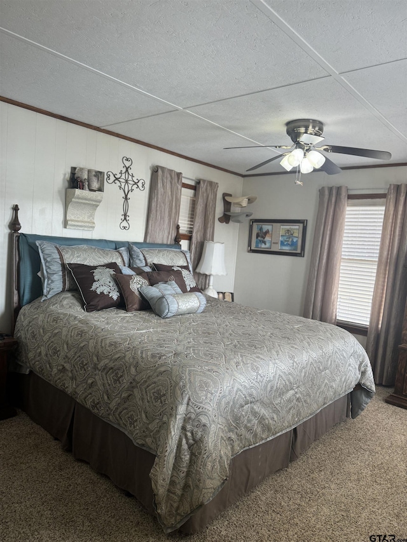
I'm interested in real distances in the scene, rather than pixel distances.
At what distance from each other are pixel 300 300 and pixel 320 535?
3.37 meters

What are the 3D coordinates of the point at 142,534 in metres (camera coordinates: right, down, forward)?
(-0.29, 1.26, 1.90)

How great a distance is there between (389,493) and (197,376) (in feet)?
4.79

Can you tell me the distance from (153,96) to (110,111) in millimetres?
584

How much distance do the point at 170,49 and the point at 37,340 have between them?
2088mm

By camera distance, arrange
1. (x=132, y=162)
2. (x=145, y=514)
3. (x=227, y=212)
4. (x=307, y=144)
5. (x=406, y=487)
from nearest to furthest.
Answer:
(x=145, y=514) < (x=406, y=487) < (x=307, y=144) < (x=132, y=162) < (x=227, y=212)

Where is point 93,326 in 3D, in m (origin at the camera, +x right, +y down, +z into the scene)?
(-0.71, 0.36, 2.58)

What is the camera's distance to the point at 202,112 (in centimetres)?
315

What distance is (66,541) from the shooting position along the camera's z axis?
1817 mm

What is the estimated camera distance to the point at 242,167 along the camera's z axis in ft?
17.0

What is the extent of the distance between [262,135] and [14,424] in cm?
312

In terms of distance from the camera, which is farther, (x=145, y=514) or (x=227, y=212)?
(x=227, y=212)

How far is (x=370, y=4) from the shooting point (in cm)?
162

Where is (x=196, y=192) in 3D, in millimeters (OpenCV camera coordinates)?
(-93, -991, 5039)

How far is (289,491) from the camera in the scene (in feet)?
7.63

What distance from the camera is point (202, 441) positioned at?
1.79m

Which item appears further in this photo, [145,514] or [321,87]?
[321,87]

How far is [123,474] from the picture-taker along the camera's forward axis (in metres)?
2.15

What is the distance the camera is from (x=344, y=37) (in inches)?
74.2

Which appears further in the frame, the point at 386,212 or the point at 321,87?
the point at 386,212

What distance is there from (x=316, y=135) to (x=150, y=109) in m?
1.38

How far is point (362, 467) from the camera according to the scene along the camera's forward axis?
8.64 ft

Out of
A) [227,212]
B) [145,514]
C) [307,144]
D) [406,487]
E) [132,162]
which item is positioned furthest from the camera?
[227,212]
